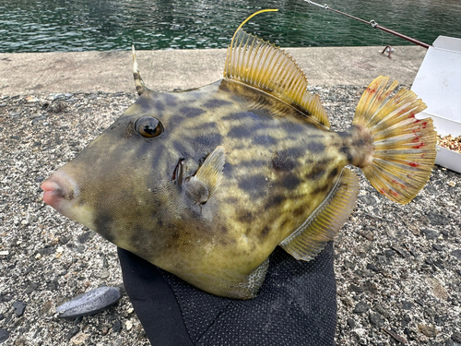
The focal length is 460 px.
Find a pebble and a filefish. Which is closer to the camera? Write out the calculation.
Pebble: pixel (89, 303), depth ≈ 33.9 cm
Filefish: pixel (241, 168), depth ≈ 25.9 cm
Depths: 25.9 < 33.9
Answer: filefish
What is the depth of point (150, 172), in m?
0.24
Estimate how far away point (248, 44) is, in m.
0.28
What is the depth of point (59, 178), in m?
0.23
